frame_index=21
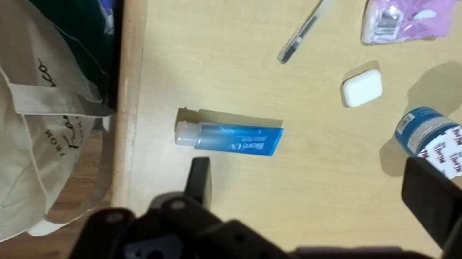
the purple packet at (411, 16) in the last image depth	43.6 cm.
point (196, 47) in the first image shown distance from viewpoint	44.0 cm.
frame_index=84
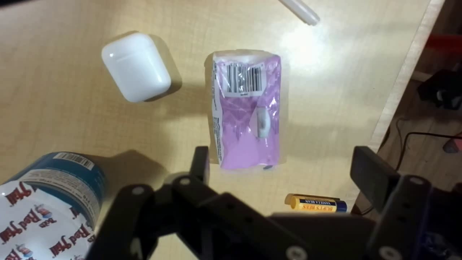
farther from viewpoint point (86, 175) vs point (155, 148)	Point (155, 148).
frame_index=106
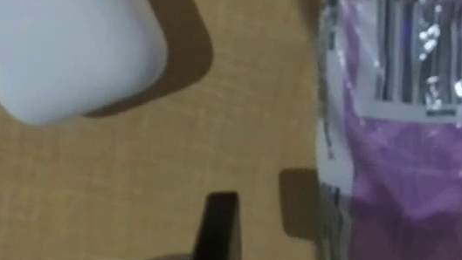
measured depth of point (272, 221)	18.9 cm.
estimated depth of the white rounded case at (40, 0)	15.0 cm.
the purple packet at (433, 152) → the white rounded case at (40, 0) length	9.7 cm.
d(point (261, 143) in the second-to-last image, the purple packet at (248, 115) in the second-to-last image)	3.1 cm.
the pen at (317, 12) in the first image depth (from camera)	44.0 cm.
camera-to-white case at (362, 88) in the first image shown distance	48.2 cm.
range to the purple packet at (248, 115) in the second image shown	25.0 cm.
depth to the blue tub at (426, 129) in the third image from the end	49.2 cm.
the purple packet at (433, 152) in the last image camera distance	14.9 cm.
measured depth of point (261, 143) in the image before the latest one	26.0 cm.
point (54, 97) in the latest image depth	15.9 cm.
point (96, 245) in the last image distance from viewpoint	19.7 cm.
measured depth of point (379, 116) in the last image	14.9 cm.
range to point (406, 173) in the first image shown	15.9 cm.
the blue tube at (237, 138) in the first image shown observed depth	49.3 cm.
